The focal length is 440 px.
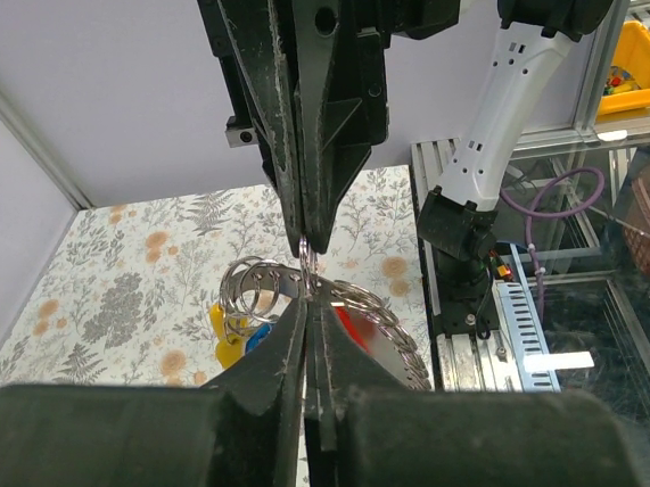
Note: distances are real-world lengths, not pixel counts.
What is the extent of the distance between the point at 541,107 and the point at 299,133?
2.503 ft

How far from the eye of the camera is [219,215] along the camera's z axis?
2.747ft

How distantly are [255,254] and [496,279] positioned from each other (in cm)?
38.2

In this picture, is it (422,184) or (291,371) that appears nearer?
(291,371)

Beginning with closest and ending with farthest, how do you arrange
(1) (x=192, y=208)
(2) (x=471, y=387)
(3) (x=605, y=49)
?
(2) (x=471, y=387) → (3) (x=605, y=49) → (1) (x=192, y=208)

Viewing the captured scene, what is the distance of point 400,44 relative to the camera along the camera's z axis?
0.720 metres

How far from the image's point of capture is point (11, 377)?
682 millimetres

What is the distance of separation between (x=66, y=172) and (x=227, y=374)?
1017 mm

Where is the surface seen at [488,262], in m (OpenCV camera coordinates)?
(0.218, 0.025, 0.592)

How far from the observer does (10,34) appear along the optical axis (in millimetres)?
719

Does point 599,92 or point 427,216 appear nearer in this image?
point 427,216

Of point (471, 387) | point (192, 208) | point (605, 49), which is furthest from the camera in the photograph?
point (192, 208)

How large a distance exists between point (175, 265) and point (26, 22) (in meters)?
0.457

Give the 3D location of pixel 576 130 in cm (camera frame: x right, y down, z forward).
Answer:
(44.5, -20.0, 79.0)

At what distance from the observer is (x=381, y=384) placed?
7.9 centimetres

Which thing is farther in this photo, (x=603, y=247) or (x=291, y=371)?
(x=603, y=247)

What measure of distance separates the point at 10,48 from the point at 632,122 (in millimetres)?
1073

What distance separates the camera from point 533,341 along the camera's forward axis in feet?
1.804

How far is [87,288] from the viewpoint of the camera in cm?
78.2

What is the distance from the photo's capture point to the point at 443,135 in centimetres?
84.7

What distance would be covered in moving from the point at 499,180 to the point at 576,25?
16.4 cm

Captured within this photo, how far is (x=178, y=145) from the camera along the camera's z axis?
870 mm

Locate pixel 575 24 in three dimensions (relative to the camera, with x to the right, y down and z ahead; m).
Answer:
(0.240, -0.210, 0.430)
